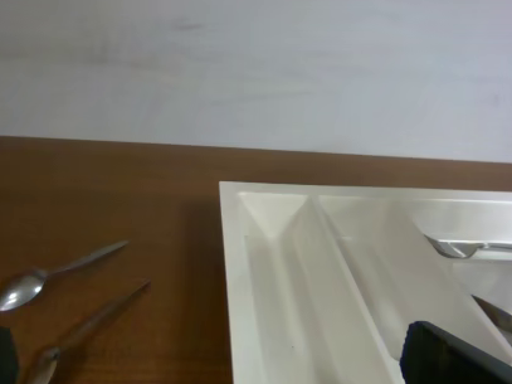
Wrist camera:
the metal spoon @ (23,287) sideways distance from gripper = 152 millimeters to the left
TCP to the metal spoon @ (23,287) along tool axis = 191 millimeters
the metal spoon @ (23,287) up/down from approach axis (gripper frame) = 134 millimeters down
